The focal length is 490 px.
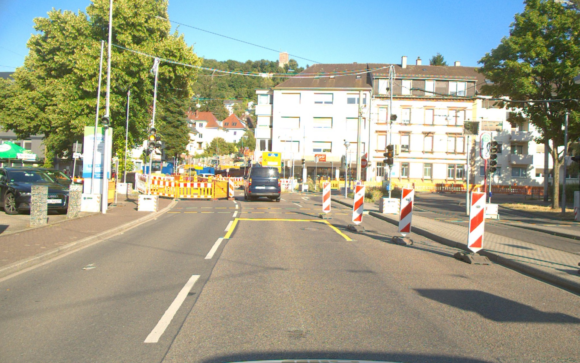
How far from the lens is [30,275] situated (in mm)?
7521

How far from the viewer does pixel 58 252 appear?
9494 millimetres

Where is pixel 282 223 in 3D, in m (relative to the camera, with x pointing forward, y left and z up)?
(15.70, 0.39, -1.37)

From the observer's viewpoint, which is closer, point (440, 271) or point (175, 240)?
point (440, 271)

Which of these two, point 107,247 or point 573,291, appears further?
point 107,247

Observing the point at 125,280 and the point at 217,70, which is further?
the point at 217,70

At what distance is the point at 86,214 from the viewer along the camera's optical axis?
17026mm

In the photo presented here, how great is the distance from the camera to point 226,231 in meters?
13.3

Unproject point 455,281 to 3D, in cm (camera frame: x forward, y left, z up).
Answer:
(747, -247, -149)

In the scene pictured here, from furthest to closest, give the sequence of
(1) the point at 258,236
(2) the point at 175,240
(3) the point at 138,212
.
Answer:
1. (3) the point at 138,212
2. (1) the point at 258,236
3. (2) the point at 175,240

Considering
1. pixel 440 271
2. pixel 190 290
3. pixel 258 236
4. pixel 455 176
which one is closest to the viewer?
pixel 190 290

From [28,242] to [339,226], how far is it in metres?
8.52

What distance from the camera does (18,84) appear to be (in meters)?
46.9

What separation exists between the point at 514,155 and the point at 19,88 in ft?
184

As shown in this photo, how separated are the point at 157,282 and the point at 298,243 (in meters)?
4.48

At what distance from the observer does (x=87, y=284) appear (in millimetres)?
6909

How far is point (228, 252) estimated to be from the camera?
976 cm

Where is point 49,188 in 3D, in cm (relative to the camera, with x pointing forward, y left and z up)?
(1303, 656, -26)

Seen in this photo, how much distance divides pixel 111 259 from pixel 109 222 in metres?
6.11

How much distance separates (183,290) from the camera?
6537mm

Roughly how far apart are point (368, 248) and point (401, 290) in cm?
393

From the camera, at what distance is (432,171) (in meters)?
62.0

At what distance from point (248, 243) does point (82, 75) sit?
762 inches
